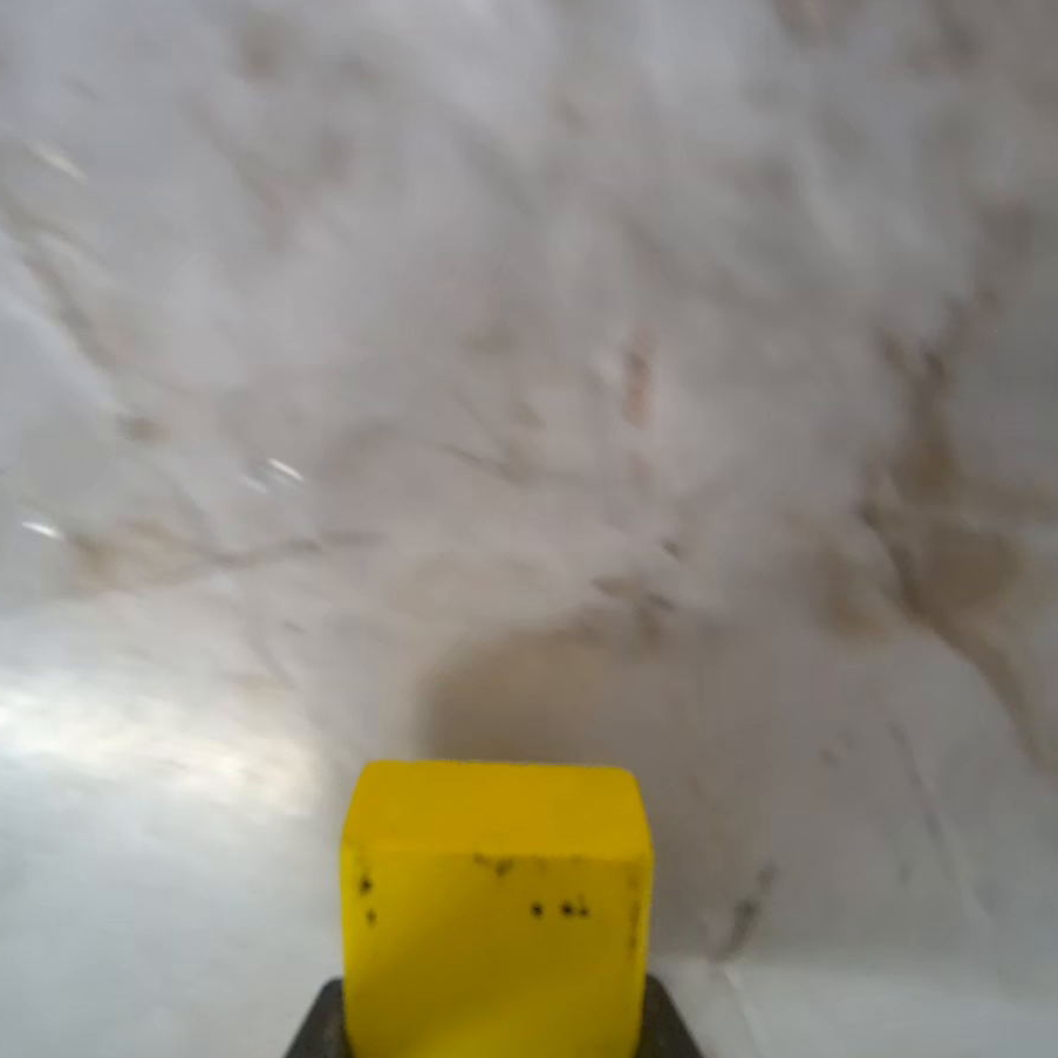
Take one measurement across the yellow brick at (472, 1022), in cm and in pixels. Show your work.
Actual span ≈ 2.9 cm
Edges: (348, 1022), (639, 1022)
Span in the image = 639 − 348 = 291 px
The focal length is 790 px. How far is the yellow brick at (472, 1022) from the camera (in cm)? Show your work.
Distance = focal length × actual span ÷ span in the image = 790 × 2.9 ÷ 291 = 7.9 cm
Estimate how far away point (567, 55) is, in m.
0.075
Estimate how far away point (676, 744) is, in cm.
9.6
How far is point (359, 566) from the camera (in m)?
0.090
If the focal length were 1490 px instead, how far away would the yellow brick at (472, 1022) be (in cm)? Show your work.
Distance = focal length × actual span ÷ span in the image = 1490 × 2.9 ÷ 291 = 14.8 cm
